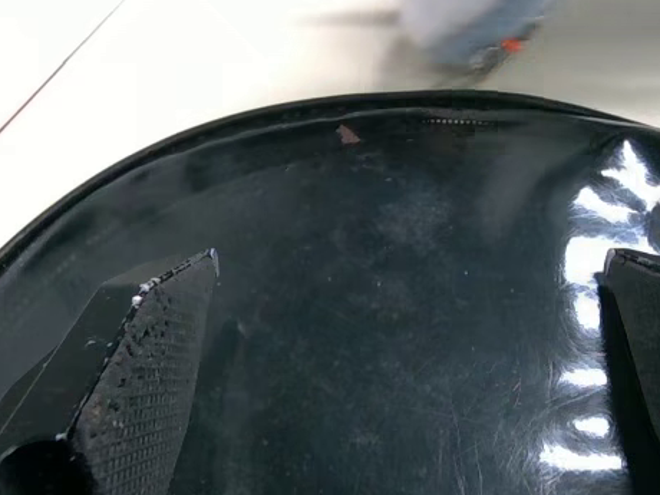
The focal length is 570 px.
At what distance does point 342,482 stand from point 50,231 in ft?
0.300

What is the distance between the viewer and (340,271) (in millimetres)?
118

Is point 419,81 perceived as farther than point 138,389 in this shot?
Yes

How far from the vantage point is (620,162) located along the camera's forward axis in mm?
113

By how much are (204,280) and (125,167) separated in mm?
52

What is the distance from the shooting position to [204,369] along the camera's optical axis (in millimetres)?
110

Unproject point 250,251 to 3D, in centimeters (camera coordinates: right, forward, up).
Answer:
(-1.8, 12.7, -0.1)

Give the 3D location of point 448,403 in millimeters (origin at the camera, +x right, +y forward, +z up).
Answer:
(20, 96, -27)

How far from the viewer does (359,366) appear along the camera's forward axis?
10.4 centimetres

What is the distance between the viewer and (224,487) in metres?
0.095

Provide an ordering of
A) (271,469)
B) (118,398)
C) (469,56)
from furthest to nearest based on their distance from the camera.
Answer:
(469,56)
(271,469)
(118,398)

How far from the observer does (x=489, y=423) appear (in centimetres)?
9.2

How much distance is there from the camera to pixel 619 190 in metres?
0.111

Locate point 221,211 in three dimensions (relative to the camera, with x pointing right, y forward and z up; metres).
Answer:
(-0.026, 0.135, 0.009)

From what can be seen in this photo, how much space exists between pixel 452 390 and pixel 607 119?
6.8 cm

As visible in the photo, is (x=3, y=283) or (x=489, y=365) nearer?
(x=489, y=365)

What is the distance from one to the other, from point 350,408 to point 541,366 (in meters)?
0.034

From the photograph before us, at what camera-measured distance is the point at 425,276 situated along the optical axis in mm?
113

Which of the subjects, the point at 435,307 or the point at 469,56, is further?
the point at 469,56

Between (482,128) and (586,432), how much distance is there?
0.068m

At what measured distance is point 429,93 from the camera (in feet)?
0.428

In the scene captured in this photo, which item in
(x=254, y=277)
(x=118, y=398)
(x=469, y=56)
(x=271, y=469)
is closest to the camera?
(x=118, y=398)

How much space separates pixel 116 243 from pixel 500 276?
3.45 inches
